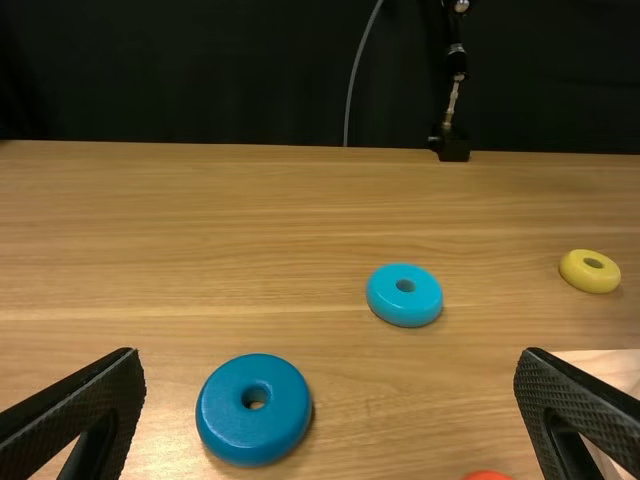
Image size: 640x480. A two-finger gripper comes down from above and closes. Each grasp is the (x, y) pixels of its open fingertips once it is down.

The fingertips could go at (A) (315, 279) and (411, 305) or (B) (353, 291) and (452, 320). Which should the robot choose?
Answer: B

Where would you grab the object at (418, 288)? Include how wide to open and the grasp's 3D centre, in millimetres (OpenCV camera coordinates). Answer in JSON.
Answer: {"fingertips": [[354, 287], [454, 313]], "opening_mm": 83, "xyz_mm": [66, 52, 323]}

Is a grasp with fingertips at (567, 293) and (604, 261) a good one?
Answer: Yes

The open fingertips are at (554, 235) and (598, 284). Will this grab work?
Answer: No

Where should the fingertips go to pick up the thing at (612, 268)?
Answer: [[547, 259], [628, 295]]

